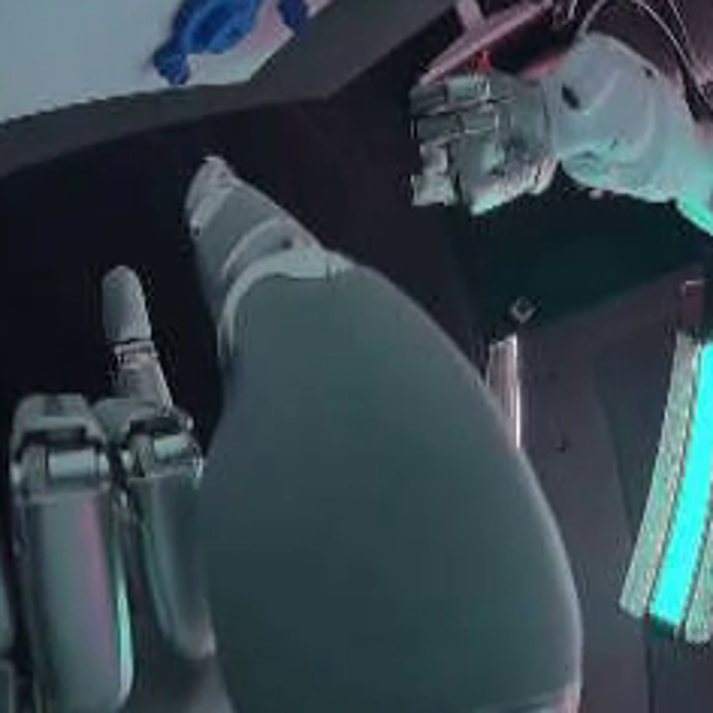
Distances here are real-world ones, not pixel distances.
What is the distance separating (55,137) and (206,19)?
125mm

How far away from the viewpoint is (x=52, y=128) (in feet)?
0.649

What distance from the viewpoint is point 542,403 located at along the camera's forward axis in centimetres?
244.7

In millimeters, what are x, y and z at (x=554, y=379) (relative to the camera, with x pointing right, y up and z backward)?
(1268, -111, -2518)

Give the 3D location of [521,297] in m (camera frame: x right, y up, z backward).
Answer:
(1.165, 0.320, -2.816)

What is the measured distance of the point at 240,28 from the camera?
20.9 cm

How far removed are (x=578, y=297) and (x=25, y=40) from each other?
3157 mm

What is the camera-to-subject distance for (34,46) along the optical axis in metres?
0.119

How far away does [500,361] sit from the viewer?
9.126 feet

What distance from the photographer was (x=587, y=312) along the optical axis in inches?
106.69

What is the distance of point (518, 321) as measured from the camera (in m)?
2.873

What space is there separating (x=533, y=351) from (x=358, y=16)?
268.3 cm

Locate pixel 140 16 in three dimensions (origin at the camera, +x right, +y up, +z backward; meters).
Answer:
(-0.101, 0.143, -0.161)

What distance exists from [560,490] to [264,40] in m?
2.176

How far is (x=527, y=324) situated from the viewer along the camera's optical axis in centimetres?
290.4

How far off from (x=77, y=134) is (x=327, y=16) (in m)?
0.254

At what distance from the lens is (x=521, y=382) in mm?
2666
